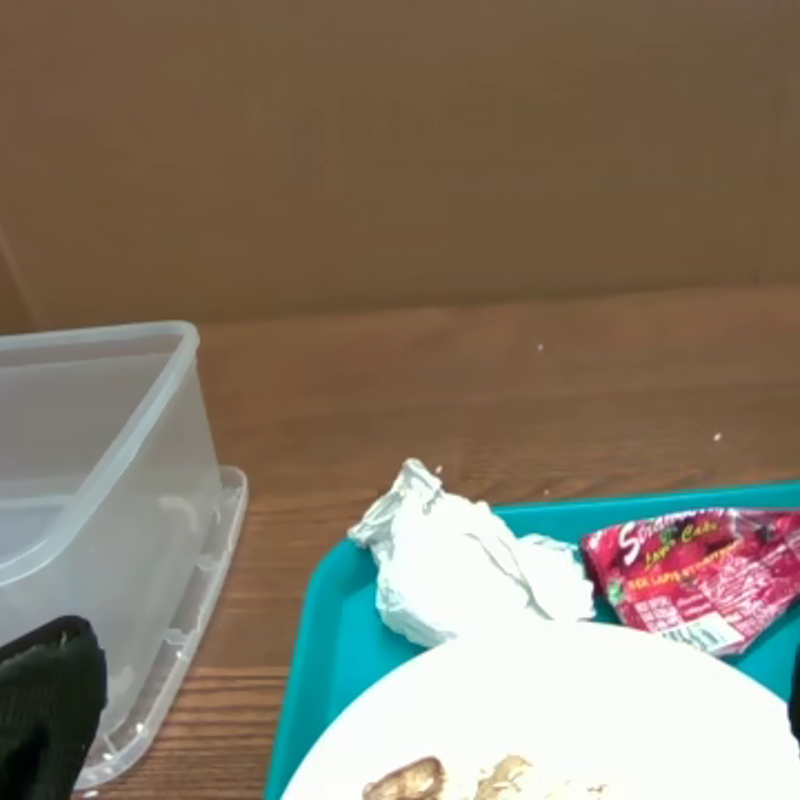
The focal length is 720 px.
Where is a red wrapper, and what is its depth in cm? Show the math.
Position in the image: (703, 574)
Endpoints: (733, 509), (762, 630)
Apparent span = √((762 − 733)² + (630 − 509)²) = 124 px
True span ≈ 5.1 cm
Distance from the camera = focal length × true span / apparent span = 720 × 5.1 / 124 = 29.6 cm
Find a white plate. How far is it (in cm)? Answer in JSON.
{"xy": [605, 701], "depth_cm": 25.5}
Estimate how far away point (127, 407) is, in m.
0.384
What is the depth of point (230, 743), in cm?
27.6
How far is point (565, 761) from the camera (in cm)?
24.1
